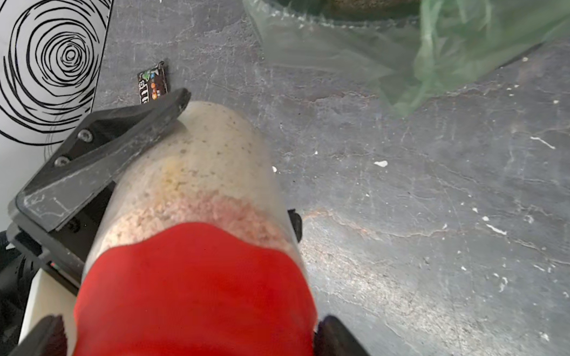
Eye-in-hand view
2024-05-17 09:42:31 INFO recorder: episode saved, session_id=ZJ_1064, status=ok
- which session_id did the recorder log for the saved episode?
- The logged session_id is ZJ_1064.
- Estimate the true distance between the spot at (496, 23) and the red lid at (188, 327). Write numbers in words.
- five inches
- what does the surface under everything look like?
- It's a grey, stone-like surface with faint veins and some pale crumbs scattered on it.
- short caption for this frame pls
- Gripper holding a red-topped container
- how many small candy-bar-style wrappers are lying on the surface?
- One
- Which is further into the scene, the spot at (461, 132) or the red lid at (188, 327)?
- the spot at (461, 132)
